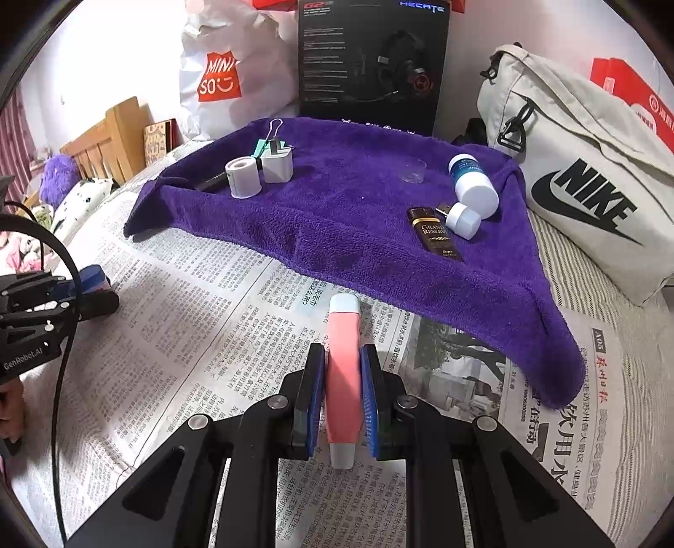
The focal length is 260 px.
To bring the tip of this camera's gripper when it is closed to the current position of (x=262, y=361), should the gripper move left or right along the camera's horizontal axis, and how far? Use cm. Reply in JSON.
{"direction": "left", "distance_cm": 4.2}

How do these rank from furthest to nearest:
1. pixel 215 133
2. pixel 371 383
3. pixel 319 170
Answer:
pixel 215 133 > pixel 319 170 > pixel 371 383

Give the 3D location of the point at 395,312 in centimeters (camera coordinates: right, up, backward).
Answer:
(3.0, -1.5, -14.5)

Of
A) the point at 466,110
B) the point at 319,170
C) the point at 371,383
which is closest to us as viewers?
the point at 371,383

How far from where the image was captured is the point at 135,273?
161mm

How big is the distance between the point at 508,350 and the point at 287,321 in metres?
0.13

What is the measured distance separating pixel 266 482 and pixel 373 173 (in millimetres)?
259

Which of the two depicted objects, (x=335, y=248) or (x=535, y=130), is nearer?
(x=335, y=248)

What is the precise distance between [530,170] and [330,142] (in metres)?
0.24

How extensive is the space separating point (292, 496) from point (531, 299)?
5.65 inches

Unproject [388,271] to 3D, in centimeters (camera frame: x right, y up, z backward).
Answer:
(2.4, 0.8, -13.3)

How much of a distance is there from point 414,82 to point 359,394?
0.36m

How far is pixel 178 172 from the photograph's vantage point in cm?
21.0

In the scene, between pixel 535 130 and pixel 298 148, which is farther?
pixel 298 148

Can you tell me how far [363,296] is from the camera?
0.496ft

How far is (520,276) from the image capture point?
0.12 meters

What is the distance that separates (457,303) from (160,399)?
166mm

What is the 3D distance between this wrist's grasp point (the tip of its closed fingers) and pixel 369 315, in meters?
0.03

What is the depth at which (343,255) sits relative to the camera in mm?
137

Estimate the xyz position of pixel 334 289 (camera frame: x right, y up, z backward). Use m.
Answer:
(-0.005, -0.002, -0.154)

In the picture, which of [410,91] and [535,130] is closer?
[535,130]

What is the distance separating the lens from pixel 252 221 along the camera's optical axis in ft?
0.48

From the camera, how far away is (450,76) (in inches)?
11.21

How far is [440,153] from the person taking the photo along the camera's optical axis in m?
0.25

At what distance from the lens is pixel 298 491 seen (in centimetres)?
8.3

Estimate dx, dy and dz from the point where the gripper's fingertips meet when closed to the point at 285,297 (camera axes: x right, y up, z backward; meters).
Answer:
(-0.034, 0.030, -0.021)

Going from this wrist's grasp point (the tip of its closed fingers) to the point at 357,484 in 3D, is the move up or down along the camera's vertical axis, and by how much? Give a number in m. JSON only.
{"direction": "down", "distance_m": 0.048}
